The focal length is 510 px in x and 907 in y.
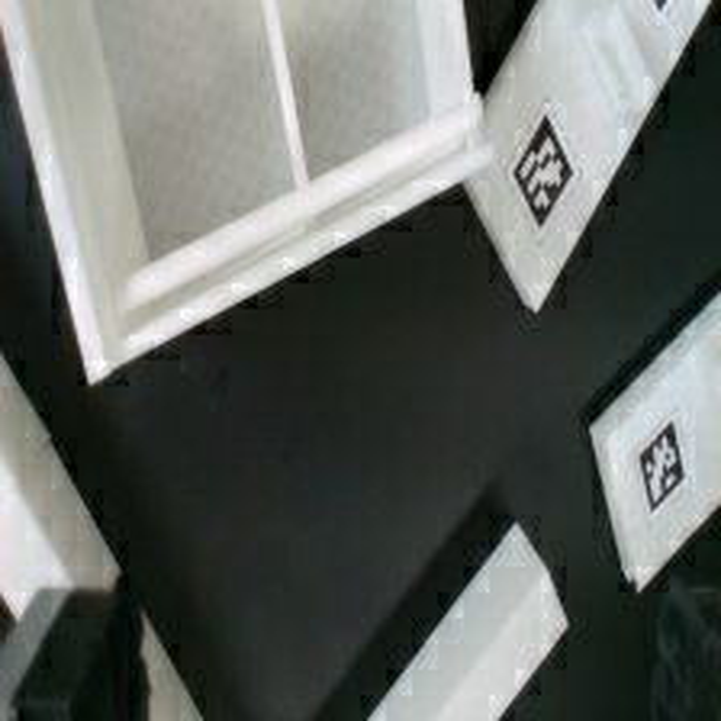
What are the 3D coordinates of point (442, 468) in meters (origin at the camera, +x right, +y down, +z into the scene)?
(0.037, 0.031, 0.245)

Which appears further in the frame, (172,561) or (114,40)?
(172,561)

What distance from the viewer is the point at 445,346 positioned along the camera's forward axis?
23.7 centimetres

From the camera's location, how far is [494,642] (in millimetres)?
226

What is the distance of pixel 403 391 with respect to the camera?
0.24m

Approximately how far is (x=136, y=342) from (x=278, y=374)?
75mm

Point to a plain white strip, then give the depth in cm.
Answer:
(484,645), 22.8 cm

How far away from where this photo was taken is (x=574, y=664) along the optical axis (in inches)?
10.71

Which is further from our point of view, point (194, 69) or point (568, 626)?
point (568, 626)

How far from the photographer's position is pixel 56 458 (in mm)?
209

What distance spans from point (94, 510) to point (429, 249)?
15.9 centimetres

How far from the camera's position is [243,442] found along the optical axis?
0.23 metres

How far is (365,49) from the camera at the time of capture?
0.701 ft

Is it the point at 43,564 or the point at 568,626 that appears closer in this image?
the point at 43,564

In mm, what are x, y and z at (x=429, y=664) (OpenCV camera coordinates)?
(31, 83, 243)

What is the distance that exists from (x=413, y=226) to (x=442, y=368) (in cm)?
4.0

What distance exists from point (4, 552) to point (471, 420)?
0.630ft

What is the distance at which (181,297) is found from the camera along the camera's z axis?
16.5cm
